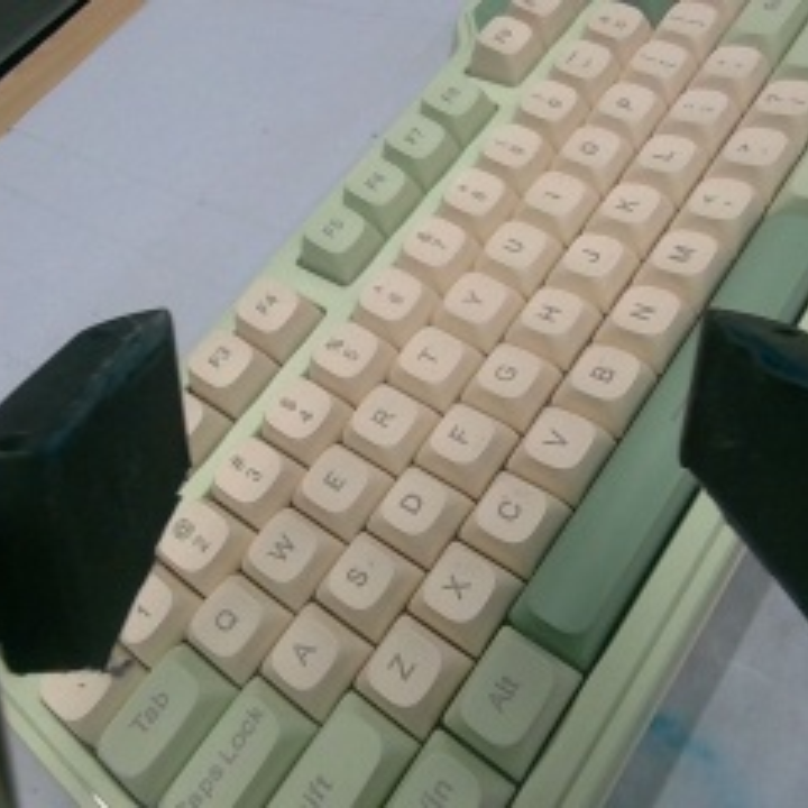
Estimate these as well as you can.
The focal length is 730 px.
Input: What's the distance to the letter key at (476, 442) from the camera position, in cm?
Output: 16 cm, roughly.
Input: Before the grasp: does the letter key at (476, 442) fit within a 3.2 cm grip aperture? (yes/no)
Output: Yes
